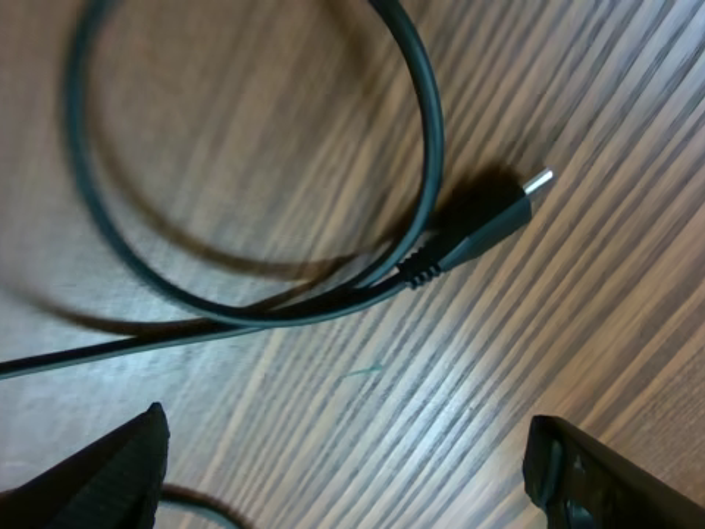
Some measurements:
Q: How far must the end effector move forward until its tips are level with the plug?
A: Around 6.5 cm.
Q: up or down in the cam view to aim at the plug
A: Up.
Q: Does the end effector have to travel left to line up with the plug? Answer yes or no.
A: No.
